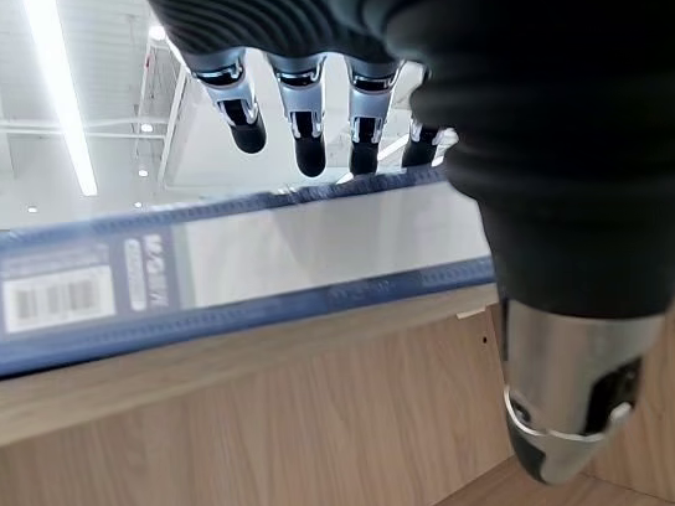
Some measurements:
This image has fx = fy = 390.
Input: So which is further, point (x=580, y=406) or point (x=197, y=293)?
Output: Point (x=197, y=293).
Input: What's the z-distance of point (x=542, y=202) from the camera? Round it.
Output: Approximately 6 centimetres.
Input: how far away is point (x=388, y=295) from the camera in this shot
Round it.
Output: Approximately 13 centimetres.
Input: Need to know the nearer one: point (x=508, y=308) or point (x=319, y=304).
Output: Point (x=508, y=308).
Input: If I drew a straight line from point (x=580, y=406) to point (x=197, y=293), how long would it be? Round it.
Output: Approximately 10 centimetres.
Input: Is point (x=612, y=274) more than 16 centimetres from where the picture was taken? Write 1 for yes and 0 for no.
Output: 0
